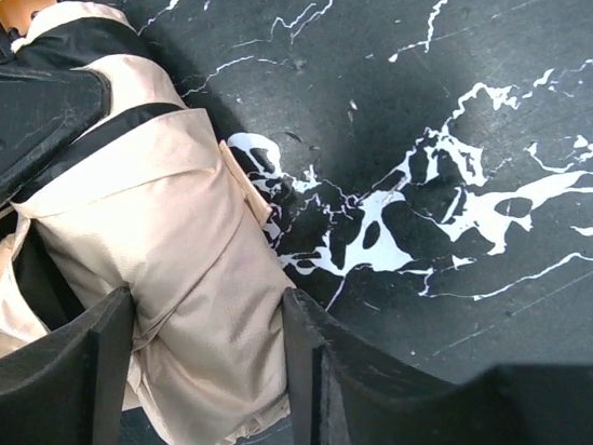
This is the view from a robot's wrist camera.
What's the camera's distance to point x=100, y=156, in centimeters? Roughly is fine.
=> 13 cm
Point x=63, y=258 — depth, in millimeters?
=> 136 mm
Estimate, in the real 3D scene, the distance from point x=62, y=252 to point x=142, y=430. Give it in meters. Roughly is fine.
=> 0.11 m
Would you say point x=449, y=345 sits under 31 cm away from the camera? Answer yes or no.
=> Yes
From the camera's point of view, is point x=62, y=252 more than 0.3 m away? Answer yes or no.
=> No
